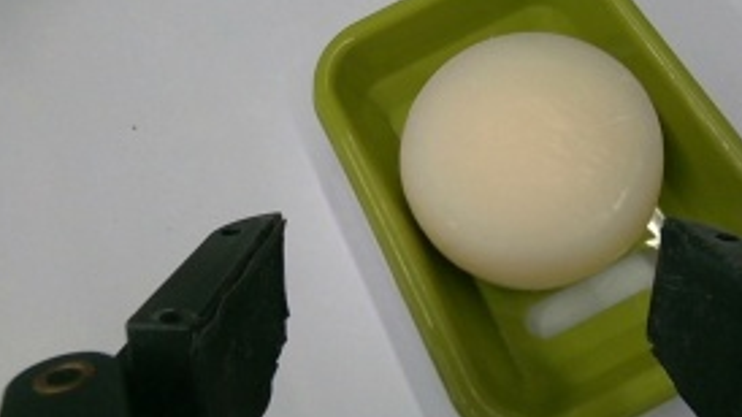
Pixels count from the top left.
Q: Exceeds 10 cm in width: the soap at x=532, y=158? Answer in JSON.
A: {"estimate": false}
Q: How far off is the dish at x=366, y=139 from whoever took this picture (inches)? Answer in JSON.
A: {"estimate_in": 6.8}
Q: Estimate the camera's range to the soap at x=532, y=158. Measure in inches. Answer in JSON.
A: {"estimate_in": 5.7}
